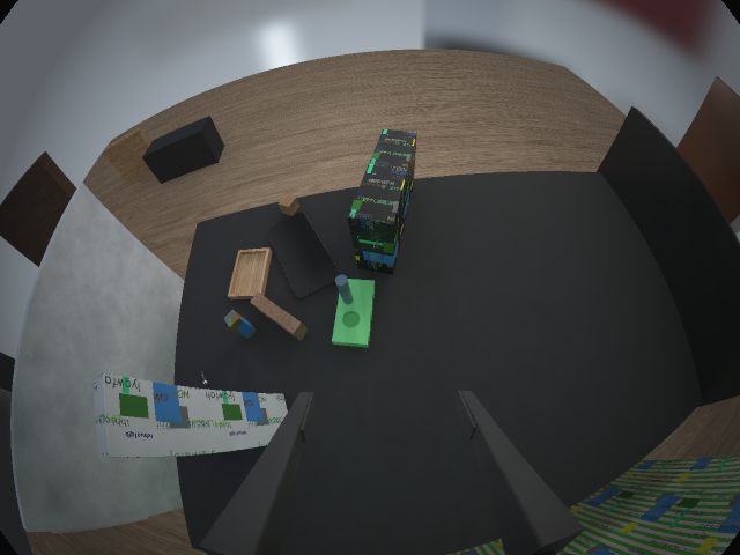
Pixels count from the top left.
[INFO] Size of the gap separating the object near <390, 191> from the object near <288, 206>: 14.2 cm
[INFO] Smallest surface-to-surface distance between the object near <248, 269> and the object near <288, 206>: 8.0 cm
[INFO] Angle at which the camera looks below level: 62°
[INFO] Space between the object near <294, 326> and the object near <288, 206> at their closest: 16.6 cm
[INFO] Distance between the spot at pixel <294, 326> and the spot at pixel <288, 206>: 22.4 cm
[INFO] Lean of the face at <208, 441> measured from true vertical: 18°
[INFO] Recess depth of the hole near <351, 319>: 1.1 cm
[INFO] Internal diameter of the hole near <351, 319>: 2.4 cm
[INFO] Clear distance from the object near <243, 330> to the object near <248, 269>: 3.9 cm
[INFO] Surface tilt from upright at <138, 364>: 0°
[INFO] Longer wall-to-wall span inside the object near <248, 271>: 7.7 cm
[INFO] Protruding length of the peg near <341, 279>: 5.9 cm
